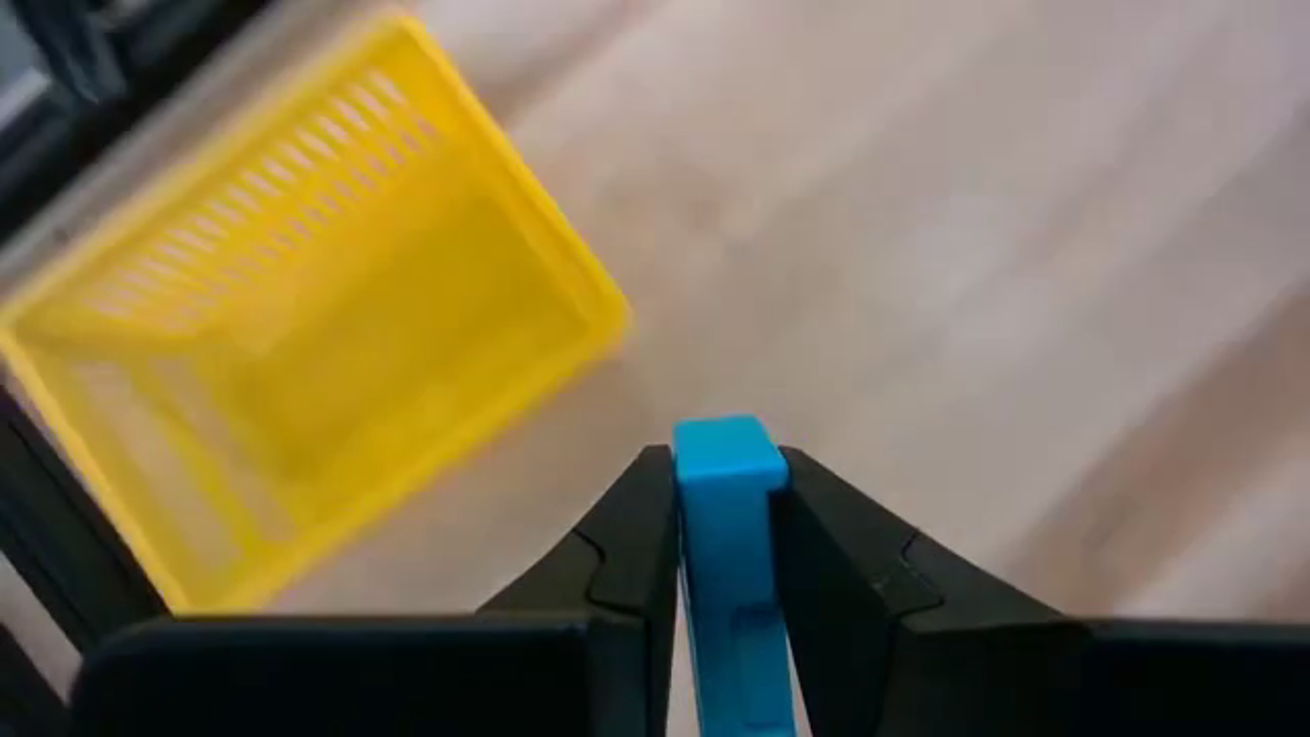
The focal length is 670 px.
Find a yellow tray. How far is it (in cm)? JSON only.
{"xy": [308, 326], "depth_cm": 23.7}
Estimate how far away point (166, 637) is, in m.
0.035
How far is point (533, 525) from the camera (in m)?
0.230
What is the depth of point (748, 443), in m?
0.098
